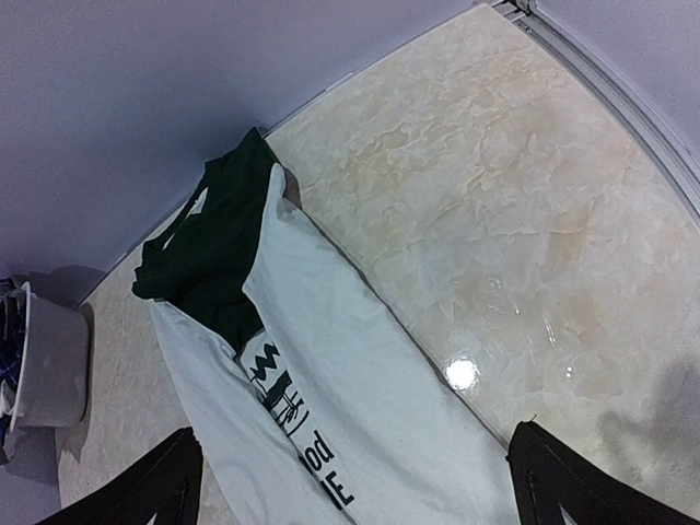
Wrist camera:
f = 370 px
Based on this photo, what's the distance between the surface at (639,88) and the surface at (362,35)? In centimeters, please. Straight line: 32 cm.
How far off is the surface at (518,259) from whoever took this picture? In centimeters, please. 26 cm or so.
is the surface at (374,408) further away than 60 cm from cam No
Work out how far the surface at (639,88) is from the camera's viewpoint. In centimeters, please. The surface at (639,88) sits about 25 cm away.
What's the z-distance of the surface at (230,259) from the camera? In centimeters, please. I'd say 40 cm.
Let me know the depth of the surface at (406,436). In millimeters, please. Estimated at 259 mm.
